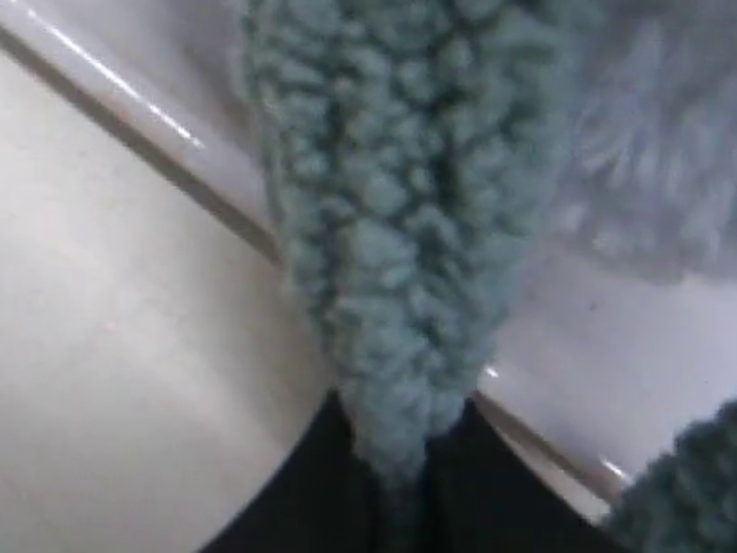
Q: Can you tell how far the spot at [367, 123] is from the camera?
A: 0.084 m
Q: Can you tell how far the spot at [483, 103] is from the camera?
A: 0.081 m
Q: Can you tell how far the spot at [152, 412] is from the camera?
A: 0.154 m
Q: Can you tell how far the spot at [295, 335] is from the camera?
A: 0.162 m
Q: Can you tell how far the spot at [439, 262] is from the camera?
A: 0.089 m
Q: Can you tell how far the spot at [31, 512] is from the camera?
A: 0.147 m
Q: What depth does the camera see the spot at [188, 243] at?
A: 0.159 m
